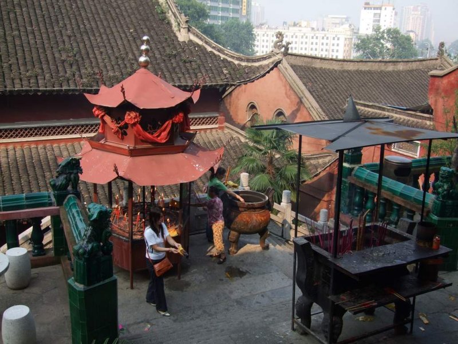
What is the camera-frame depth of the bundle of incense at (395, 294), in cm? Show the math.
Edge pixels: (386, 288), (406, 300)
Real size across the line of sight ≈ 26.3 cm
Apparent size = √((406 - 386)² + (300 - 288)²) = 23 px
Focal length ≈ 460 px
Distance = focal length × real size / apparent size = 460 × 26.3 / 23 = 526.0 cm
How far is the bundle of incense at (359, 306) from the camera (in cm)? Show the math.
Edge pixels: (346, 310), (377, 303)
Real size across the line of sight ≈ 33.2 cm
Apparent size = √((377 - 346)² + (310 - 303)²) = 32 px
Distance = focal length × real size / apparent size = 460 × 33.2 / 32 = 477.3 cm
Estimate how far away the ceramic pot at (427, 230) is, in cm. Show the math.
Edge pixels: (426, 221), (426, 242)
Real size across the line of sight ≈ 26.5 cm
Apparent size = 242 - 221 = 21 px
Distance = focal length × real size / apparent size = 460 × 26.5 / 21 = 580.5 cm
